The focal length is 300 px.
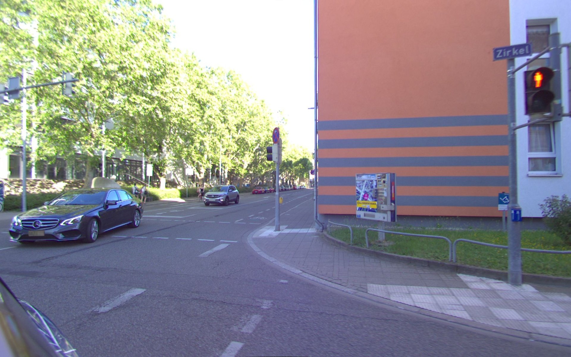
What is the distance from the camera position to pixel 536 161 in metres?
8.40

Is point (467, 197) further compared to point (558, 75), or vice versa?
point (467, 197)

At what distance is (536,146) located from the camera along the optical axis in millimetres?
8471

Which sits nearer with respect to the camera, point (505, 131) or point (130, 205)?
point (505, 131)

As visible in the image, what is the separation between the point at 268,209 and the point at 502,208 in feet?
48.3

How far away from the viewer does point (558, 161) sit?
27.5 ft

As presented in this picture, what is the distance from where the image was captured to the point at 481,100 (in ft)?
27.7

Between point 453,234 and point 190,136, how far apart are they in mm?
39950

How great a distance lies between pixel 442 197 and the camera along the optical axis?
8.56 metres

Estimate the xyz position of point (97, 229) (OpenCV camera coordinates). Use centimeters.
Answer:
(-513, 141, 831)

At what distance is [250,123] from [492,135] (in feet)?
153

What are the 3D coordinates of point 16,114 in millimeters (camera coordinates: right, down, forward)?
(-17676, -4112, 19819)

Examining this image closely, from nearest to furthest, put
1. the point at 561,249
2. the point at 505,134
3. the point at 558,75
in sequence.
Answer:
the point at 558,75
the point at 561,249
the point at 505,134

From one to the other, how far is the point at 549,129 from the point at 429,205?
4.10 metres

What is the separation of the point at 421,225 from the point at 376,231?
5.33 ft

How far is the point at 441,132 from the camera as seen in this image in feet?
28.2

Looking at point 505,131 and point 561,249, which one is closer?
point 561,249

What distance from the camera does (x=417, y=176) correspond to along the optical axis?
867cm

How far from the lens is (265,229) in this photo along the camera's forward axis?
11297 mm

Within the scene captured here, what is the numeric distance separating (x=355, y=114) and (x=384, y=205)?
3707mm

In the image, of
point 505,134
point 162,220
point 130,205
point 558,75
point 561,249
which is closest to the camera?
point 558,75

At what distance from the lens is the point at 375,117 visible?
891 centimetres

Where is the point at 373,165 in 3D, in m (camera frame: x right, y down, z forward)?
(2.77, -0.36, 8.91)
